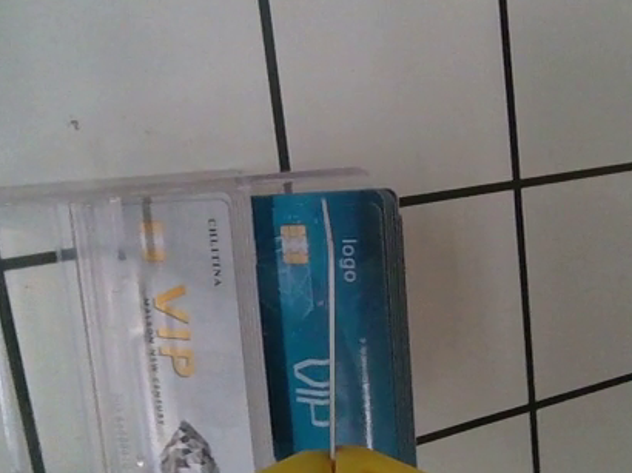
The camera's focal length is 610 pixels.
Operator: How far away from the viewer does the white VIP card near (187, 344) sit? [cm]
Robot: Around 16.9 cm.
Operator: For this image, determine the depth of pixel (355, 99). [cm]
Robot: Around 22.9 cm.
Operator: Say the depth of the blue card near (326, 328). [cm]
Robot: Around 16.4 cm.
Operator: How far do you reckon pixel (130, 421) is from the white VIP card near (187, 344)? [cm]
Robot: Around 3.6 cm.
